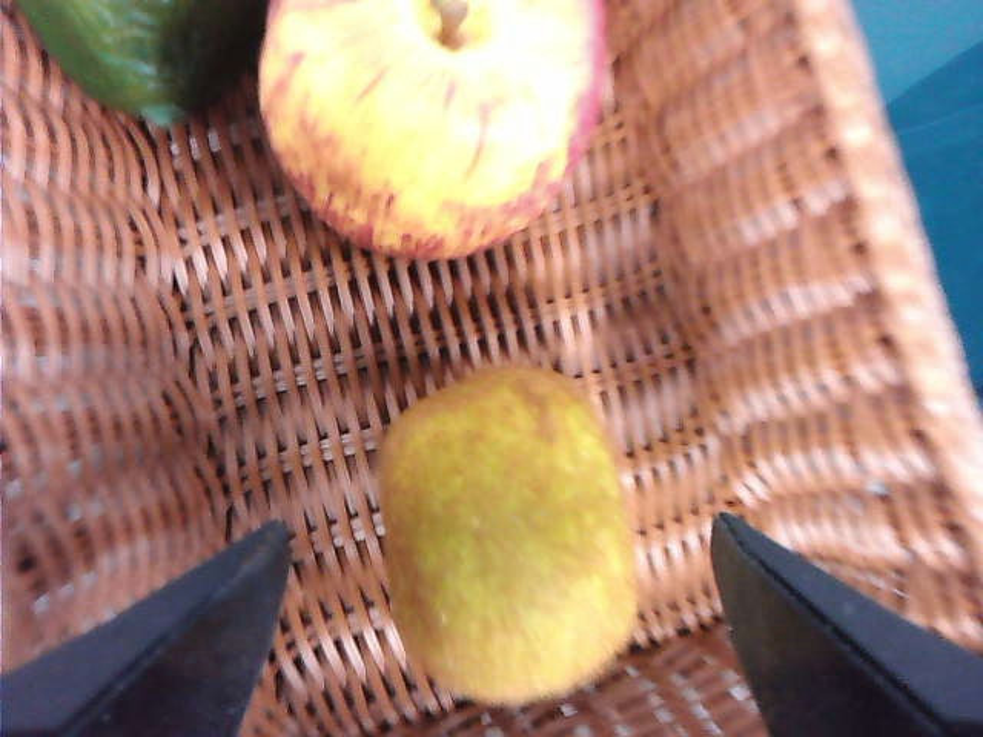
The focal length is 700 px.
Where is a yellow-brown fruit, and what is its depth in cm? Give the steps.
Location: (507, 530)
Edges: (491, 367), (527, 703)
Apparent size = √((527 - 491)² + (703 - 367)²) = 338 px
Actual size ≈ 7.0 cm
Depth = focal length × actual size / apparent size = 700 × 7.0 / 338 = 14.5 cm
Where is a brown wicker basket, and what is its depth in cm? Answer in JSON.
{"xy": [770, 307], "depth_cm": 17.0}
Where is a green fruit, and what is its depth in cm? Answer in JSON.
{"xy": [137, 56], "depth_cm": 14.8}
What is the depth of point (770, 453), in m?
0.179
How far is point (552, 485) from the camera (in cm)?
14.2
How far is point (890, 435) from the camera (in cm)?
15.2
